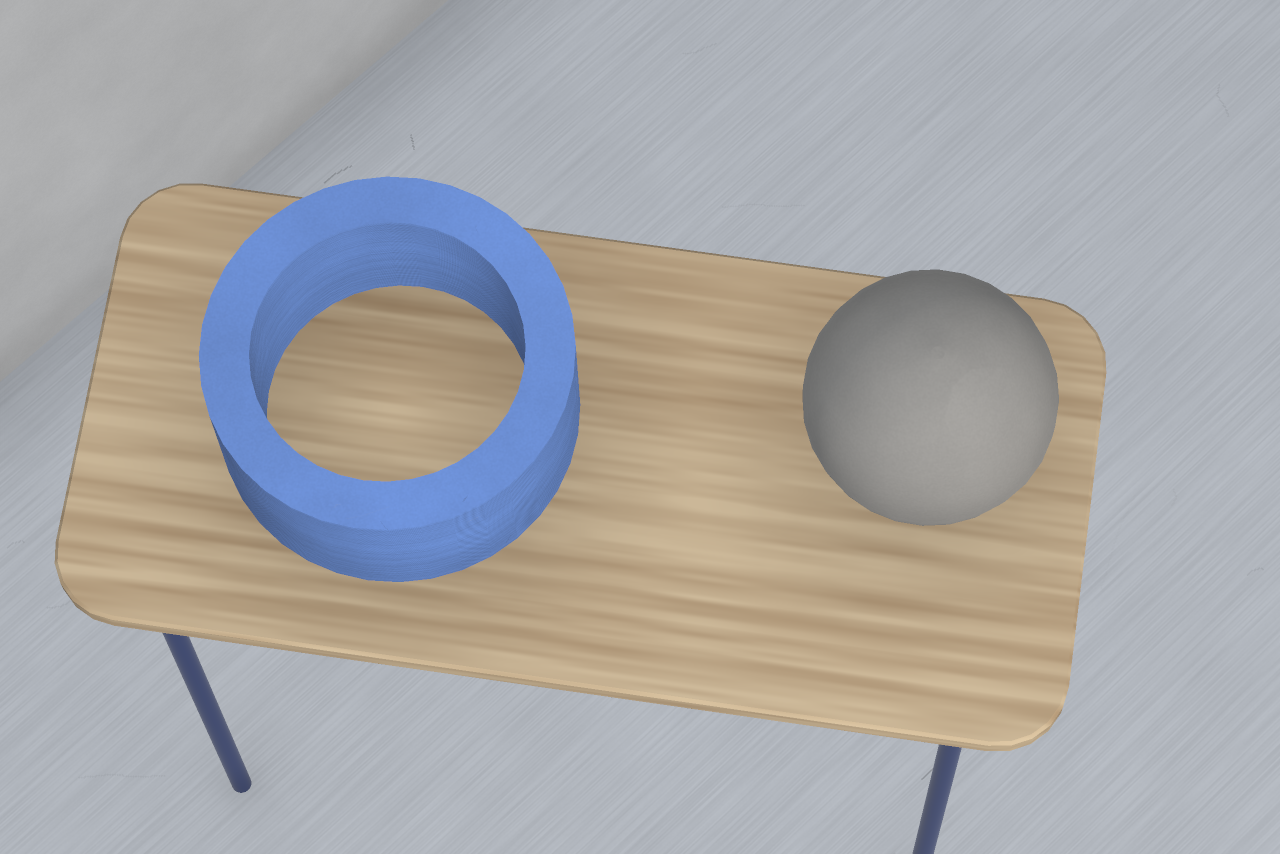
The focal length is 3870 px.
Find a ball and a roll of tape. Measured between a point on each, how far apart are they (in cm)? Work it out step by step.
Ball: at (930, 397), depth ≈ 103.2 cm
Roll of tape: at (339, 265), depth ≈ 109.4 cm
Difference in the image plane ≈ 16.7 cm
Depth difference = 109.4 - 103.2 = 6.2 cm
Total distance = sqrt(difference in the image plane^2 + depth difference^2) = sqrt(16.7^2 + 6.2^2) = 17.8 cm
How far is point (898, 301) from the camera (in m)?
1.046
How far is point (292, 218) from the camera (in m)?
1.074
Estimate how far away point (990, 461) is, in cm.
104.0
